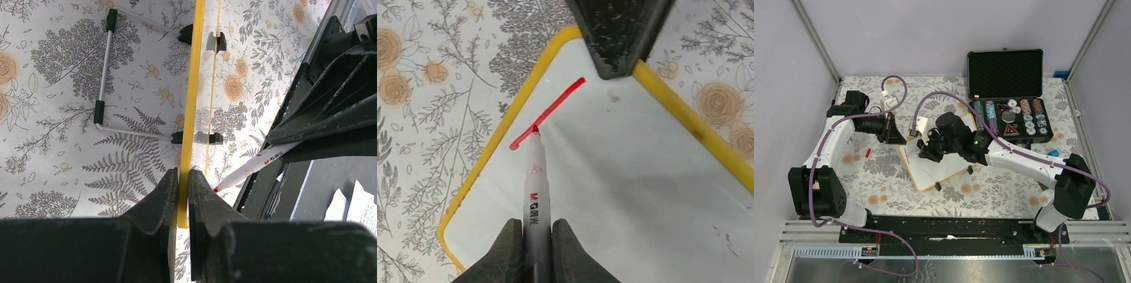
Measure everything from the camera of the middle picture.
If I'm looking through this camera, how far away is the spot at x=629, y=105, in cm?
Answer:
17.4 cm.
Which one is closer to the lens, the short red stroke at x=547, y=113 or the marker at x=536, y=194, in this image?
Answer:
The marker.
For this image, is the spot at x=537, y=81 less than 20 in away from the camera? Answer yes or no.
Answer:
Yes.
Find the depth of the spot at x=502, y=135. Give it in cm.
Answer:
22.2 cm.
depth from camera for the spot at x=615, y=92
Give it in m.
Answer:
0.175 m.
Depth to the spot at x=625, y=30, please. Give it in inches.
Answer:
5.9 in.
